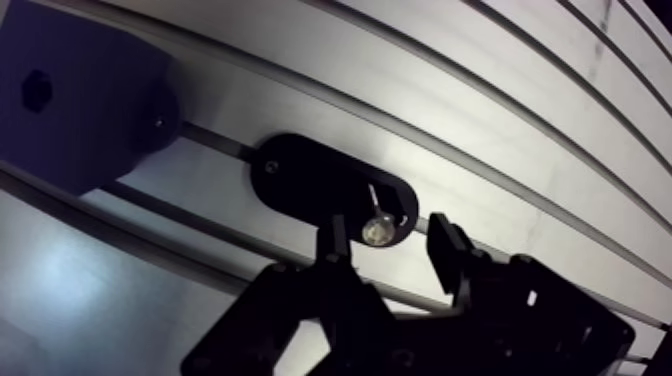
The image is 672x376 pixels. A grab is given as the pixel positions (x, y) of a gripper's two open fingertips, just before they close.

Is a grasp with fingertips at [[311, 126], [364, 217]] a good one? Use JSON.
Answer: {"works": false, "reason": "finger_hits_object"}

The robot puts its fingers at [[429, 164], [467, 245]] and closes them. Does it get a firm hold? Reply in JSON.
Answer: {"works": false, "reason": "misses"}

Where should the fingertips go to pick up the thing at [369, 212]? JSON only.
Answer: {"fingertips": [[343, 167], [393, 253]]}

